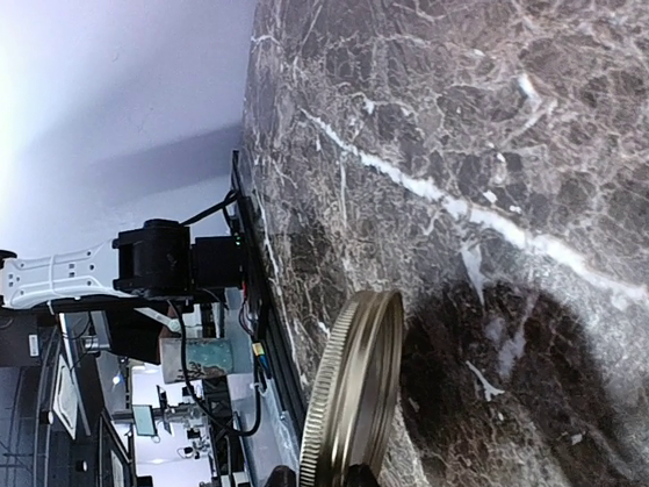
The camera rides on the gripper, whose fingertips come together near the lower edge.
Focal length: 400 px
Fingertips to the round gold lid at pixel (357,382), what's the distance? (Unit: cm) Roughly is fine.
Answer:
~3cm
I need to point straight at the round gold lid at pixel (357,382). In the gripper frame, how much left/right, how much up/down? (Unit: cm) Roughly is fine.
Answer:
right: 1cm and up: 2cm
